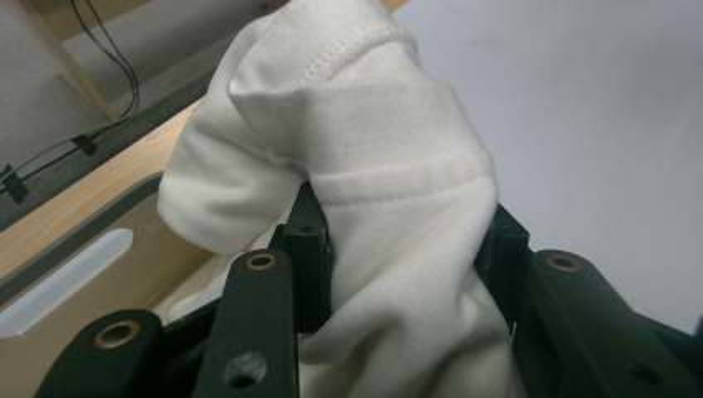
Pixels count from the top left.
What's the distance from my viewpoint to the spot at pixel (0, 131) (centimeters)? 150 centimeters
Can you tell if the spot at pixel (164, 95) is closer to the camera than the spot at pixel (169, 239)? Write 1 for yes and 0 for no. 0
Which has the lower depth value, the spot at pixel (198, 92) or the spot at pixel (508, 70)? the spot at pixel (508, 70)
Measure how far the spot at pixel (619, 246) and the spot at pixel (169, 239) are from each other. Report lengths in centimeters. 33 centimeters
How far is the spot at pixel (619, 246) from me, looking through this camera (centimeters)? 28 centimeters
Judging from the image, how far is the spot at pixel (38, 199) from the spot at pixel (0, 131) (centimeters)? 48 centimeters
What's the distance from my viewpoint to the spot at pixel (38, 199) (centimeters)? 130 centimeters
